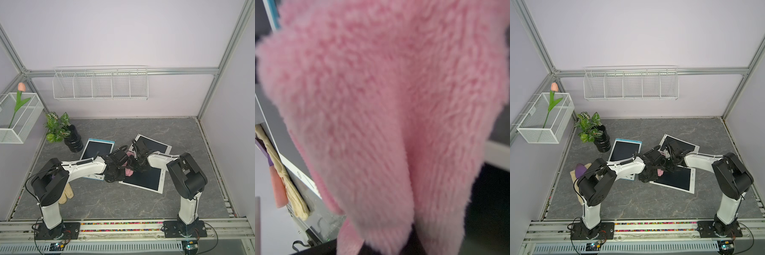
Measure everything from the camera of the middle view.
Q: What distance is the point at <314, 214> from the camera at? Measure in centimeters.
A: 32.6 centimeters
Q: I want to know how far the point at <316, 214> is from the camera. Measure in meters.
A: 0.311 meters
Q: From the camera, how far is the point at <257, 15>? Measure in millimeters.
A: 141 millimeters
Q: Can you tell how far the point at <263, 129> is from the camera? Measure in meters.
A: 0.365 meters
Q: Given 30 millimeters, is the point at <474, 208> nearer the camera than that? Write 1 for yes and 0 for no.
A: 0
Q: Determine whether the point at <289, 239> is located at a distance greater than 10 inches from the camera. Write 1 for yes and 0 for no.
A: 1
